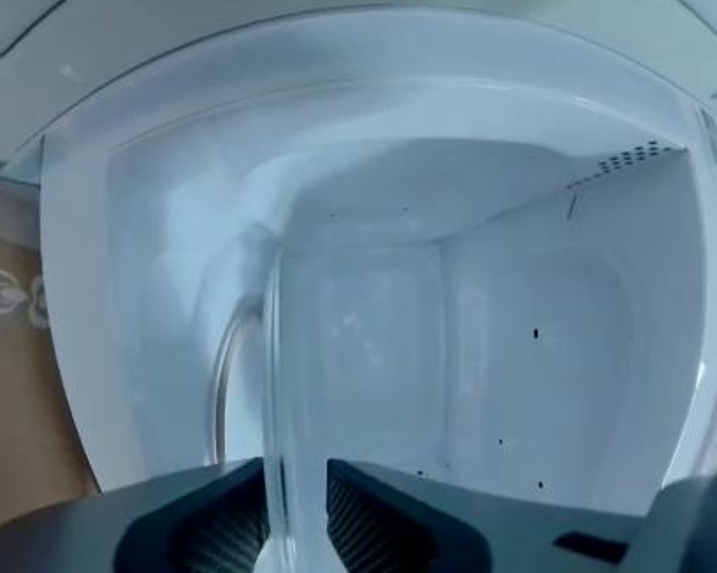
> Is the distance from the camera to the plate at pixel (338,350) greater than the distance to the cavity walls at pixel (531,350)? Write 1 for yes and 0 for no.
1
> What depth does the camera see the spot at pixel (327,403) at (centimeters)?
30.0 centimeters
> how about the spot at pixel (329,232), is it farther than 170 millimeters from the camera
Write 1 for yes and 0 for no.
1
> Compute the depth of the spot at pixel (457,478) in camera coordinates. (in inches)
10.3 inches
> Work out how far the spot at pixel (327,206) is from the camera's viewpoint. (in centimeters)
20.1 centimeters
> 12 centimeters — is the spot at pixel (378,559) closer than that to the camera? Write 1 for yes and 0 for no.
1
